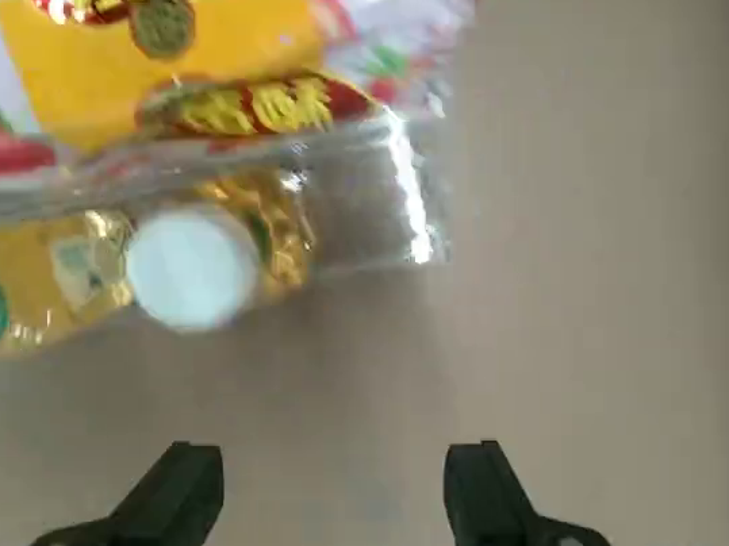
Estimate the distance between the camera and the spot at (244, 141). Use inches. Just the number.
8.2
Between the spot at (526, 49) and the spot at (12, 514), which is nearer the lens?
spot at (526, 49)
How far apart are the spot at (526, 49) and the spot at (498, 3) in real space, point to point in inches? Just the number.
1.2
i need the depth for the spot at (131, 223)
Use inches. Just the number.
12.6
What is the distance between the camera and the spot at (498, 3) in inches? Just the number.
11.9
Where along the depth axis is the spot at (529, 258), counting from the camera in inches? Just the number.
13.0
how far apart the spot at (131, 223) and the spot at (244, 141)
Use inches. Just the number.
5.8
